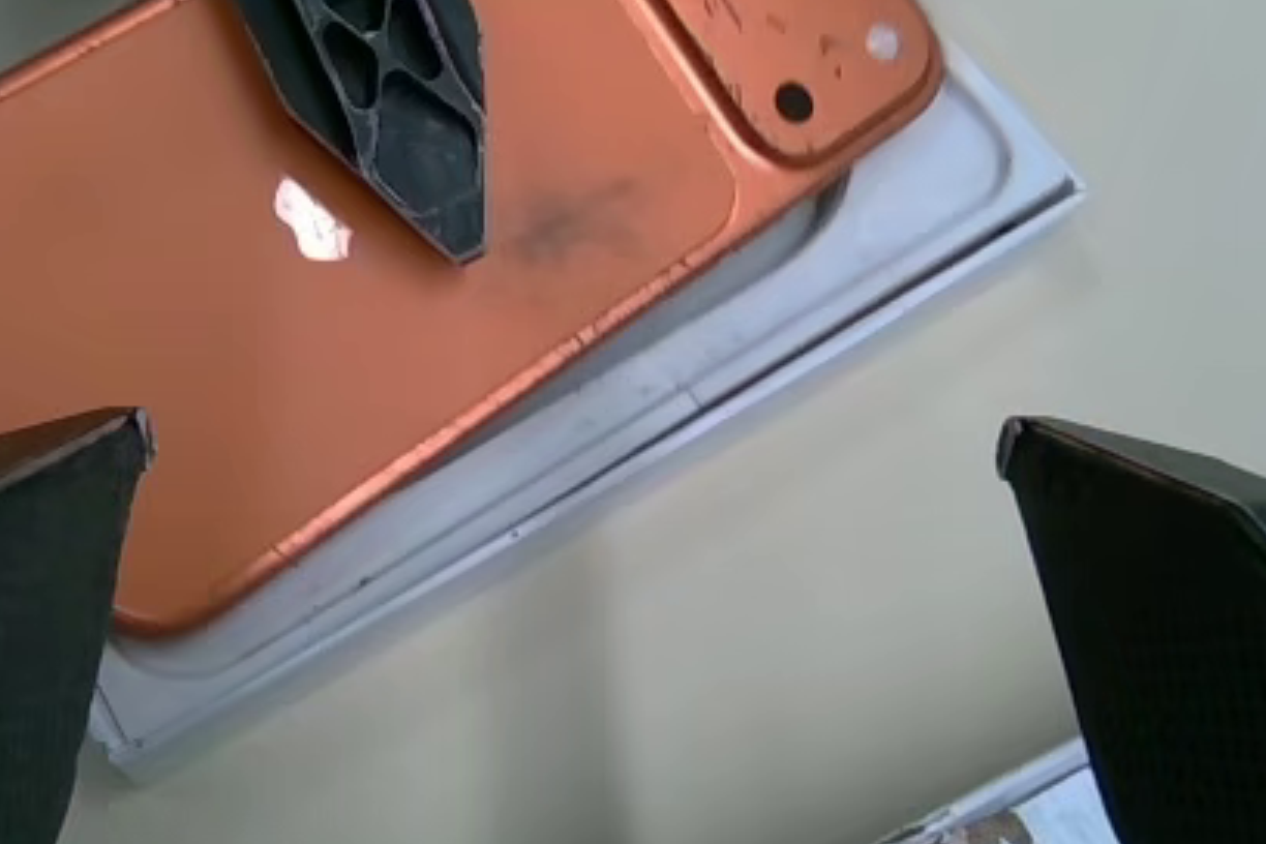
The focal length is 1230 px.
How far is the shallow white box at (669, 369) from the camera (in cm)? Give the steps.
True size ≈ 18.3 cm
Opposite edges: (113, 762), (1026, 119)
Size in the image = sqrt((1026 - 113)^2 + (762 - 119)^2) = 1117 px
Distance = focal length * true size / size in the image = 1230 * 18.3 / 1117 = 20.2 cm
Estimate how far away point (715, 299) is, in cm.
20.0
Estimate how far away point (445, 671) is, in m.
0.175
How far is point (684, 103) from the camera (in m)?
0.188
